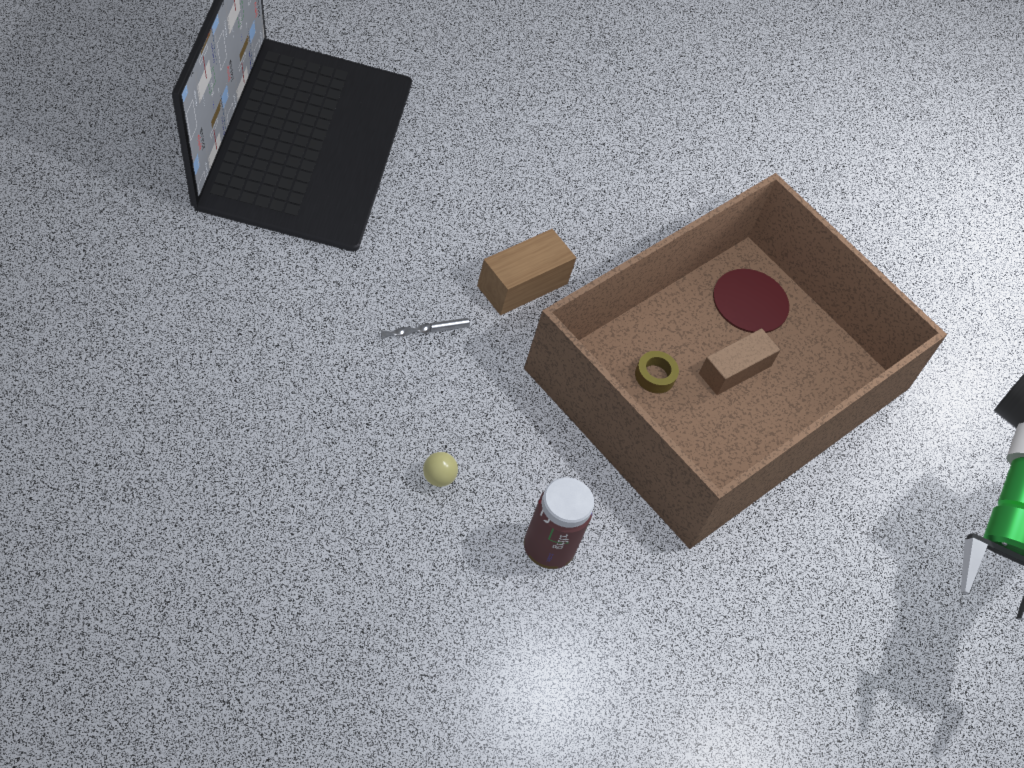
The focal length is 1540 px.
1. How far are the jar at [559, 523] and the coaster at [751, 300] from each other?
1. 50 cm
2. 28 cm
1.
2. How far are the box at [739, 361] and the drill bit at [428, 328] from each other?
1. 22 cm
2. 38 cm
2.
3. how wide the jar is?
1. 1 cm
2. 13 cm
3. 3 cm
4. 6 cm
4.
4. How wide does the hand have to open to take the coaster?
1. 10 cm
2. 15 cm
1.
